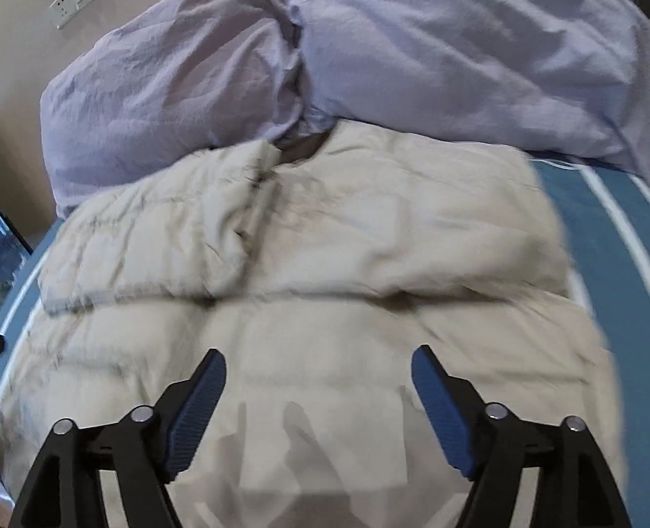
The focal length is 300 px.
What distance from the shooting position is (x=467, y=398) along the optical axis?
3.10 inches

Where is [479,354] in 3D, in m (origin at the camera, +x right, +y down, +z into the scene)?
(0.084, 0.048, 0.143)

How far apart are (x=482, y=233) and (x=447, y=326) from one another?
0.193 ft

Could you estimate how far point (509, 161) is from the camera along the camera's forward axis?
258 mm

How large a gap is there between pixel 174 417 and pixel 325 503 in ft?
0.280

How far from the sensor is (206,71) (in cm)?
36.5

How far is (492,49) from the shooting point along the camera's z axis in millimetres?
280

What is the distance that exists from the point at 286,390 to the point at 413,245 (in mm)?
107

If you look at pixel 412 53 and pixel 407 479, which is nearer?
pixel 407 479

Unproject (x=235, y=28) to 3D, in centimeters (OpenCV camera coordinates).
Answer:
(-13.5, -36.6, 34.6)

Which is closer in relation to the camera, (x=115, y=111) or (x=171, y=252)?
(x=171, y=252)

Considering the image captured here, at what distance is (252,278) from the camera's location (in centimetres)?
19.4

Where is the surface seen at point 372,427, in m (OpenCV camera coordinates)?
(0.023, 0.078, 0.129)

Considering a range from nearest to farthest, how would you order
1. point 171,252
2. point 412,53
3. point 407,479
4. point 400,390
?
point 407,479
point 400,390
point 171,252
point 412,53

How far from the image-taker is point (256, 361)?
6.26 inches

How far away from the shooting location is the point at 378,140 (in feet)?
1.055

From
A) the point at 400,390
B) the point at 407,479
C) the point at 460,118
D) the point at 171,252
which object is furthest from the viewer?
the point at 460,118

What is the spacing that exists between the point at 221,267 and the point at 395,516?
0.570 ft

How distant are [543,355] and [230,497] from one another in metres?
0.181

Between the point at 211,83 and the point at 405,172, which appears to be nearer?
the point at 405,172

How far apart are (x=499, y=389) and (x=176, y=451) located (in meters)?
0.144

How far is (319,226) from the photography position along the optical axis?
0.665 feet

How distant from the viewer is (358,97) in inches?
14.48
